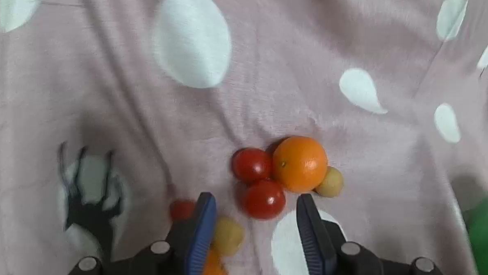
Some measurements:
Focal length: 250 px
Question: Would you mind estimating how wide the large red tomato at (x=264, y=199) is?
Answer: 0.032m

Question: distance from camera to the spotted cloth at (x=176, y=19)?
Answer: 0.153m

